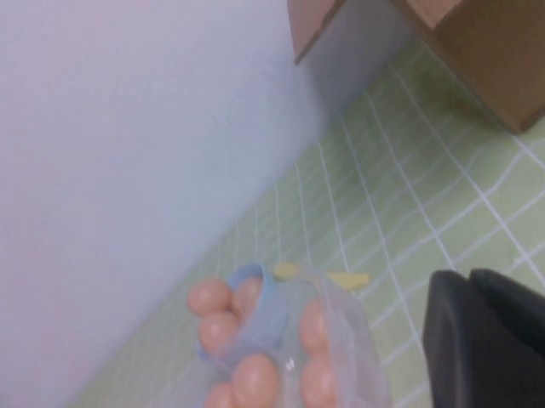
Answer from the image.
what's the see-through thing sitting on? the see-through thing is on a greenish tiled surface.
What margin of depth does pixel (37,271) have over pixel (350,243)? A rough figure will do. 0.36 metres
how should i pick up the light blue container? keep it level so nothing rolls out
Please report the distance between the lens and pixel (380,48). A rough figure will do. 0.70 metres
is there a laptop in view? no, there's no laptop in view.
Please report the distance between the lens and pixel (379,335). A rough figure will do. 0.41 metres
depth of the spot near (353,341)
A rough figure will do. 0.37 metres
